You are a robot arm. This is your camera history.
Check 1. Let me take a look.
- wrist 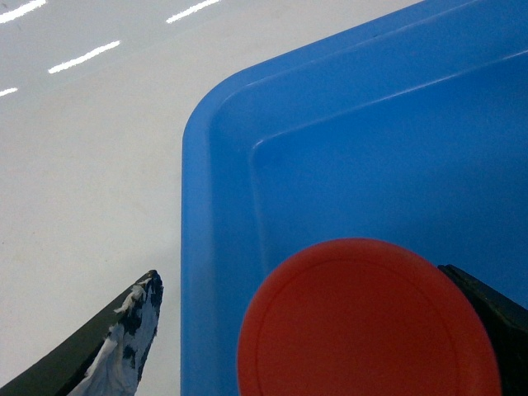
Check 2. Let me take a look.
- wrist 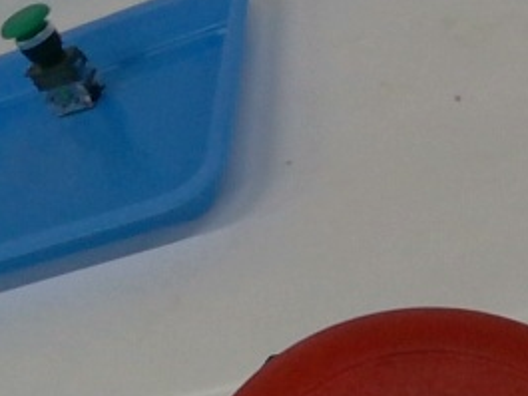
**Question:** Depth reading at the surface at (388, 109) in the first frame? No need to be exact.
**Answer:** It's roughly 165 mm from the lens.

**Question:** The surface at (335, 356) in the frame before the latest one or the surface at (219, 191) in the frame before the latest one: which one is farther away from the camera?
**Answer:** I think the surface at (219, 191) in the frame before the latest one.

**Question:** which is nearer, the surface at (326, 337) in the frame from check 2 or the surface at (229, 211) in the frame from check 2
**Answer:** The closer one is the surface at (326, 337) in the frame from check 2.

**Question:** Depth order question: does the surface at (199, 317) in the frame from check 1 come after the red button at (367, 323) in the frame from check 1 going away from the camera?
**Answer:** Yes

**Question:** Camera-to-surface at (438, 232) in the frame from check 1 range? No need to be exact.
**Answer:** Roughly 130 mm.

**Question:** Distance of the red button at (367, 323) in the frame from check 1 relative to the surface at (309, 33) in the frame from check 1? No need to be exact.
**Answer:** I get 208 mm.

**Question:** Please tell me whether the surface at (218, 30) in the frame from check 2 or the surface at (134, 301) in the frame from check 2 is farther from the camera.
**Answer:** The surface at (218, 30) in the frame from check 2 is farther.

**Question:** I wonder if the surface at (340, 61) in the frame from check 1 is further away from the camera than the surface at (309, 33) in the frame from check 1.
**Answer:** No

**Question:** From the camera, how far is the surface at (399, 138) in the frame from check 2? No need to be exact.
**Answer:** It's 436 mm away.

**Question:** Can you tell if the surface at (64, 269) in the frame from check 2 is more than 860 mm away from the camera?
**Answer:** No

